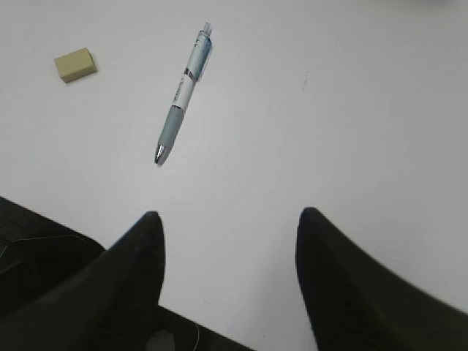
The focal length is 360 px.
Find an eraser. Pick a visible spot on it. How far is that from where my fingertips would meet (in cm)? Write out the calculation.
Where the fingertips would meet: pixel (232, 237), depth ≈ 12.1 cm
Eraser: pixel (75, 65), depth ≈ 32.9 cm
Ahead = object depth - fingertip depth = 32.9 - 12.1 = 20.8 cm
Right of the fingertips ≈ -14.4 cm
Down from the fingertips ≈ -11.3 cm
Distance = √(ahead² + right² + down²) = √(20.8² + (-14.4)² + (-11.3)²) = 27.7 cm
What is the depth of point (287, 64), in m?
0.341
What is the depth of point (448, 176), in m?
0.313
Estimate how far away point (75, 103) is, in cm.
33.0
